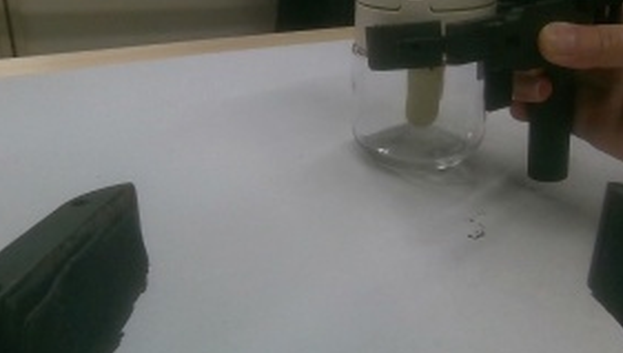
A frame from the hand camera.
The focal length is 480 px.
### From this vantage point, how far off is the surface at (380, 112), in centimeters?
28.4cm

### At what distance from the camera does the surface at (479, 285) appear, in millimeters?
225mm

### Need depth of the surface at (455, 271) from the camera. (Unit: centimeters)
23.2cm

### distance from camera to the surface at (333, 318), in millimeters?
197mm

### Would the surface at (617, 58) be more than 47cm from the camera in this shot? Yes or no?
No

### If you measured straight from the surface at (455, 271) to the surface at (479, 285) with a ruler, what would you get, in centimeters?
1.3cm

